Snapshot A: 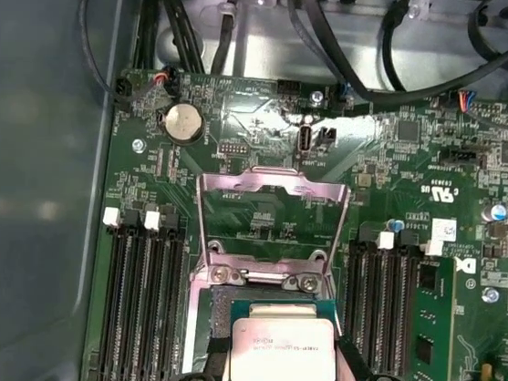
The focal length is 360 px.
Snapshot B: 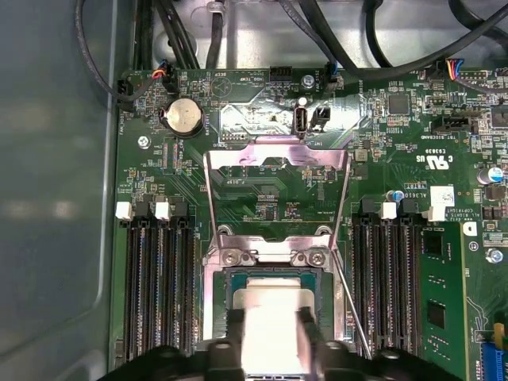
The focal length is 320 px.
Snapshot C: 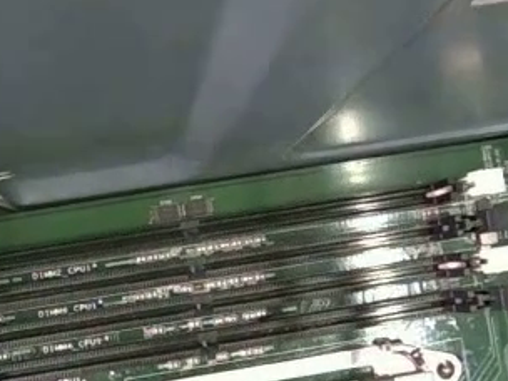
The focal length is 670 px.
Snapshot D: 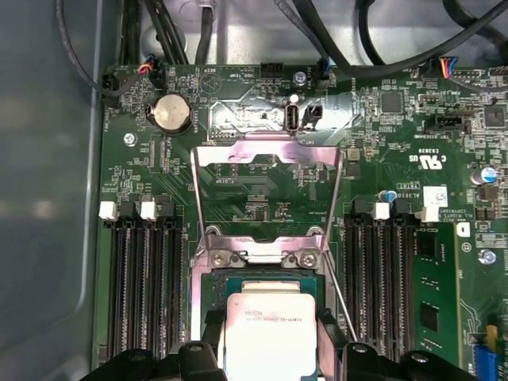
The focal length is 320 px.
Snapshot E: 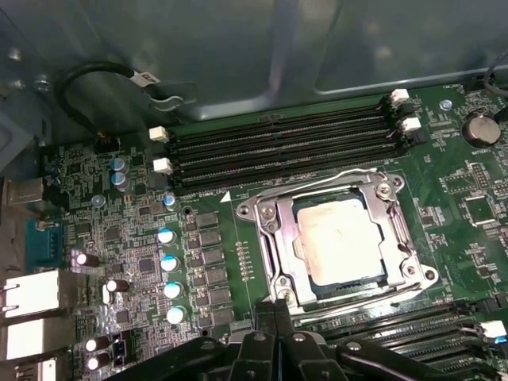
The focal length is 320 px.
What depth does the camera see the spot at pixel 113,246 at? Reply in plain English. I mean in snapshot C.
The camera's distance to the spot at pixel 113,246 comes out to 179mm.

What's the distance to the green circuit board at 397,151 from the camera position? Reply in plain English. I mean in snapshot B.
The distance from the camera to the green circuit board at 397,151 is 178mm.

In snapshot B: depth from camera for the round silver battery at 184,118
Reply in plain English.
The camera's distance to the round silver battery at 184,118 comes out to 177mm.

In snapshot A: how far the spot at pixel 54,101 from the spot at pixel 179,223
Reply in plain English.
The distance of the spot at pixel 54,101 from the spot at pixel 179,223 is about 81mm.

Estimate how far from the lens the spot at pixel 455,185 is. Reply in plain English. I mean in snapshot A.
The camera depth at the spot at pixel 455,185 is 195mm.

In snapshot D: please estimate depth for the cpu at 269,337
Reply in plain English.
The cpu at 269,337 sits 148mm from the camera.

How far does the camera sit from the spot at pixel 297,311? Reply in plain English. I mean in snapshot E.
Looking through the camera, the spot at pixel 297,311 is about 164mm away.

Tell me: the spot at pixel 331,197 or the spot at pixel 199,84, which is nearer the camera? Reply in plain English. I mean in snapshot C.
Of the two, the spot at pixel 331,197 and the spot at pixel 199,84, the one nearest the camera is the spot at pixel 199,84.

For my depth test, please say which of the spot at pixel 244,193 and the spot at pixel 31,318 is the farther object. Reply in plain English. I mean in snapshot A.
Depth comparison of the spot at pixel 244,193 and the spot at pixel 31,318: the farther is the spot at pixel 244,193.

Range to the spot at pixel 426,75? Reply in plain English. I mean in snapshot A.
Looking through the camera, the spot at pixel 426,75 is about 216mm away.

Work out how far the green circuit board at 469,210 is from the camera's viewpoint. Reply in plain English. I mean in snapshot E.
Seen from the camera, the green circuit board at 469,210 lies at a depth of 187mm.

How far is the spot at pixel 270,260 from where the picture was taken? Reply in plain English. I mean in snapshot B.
The spot at pixel 270,260 is at a depth of 169mm.

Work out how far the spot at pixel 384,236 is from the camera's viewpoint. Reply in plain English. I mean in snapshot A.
Relative to the camera, the spot at pixel 384,236 sits at a depth of 172mm.

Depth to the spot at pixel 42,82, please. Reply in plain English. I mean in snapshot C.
Relative to the camera, the spot at pixel 42,82 sits at a depth of 98mm.

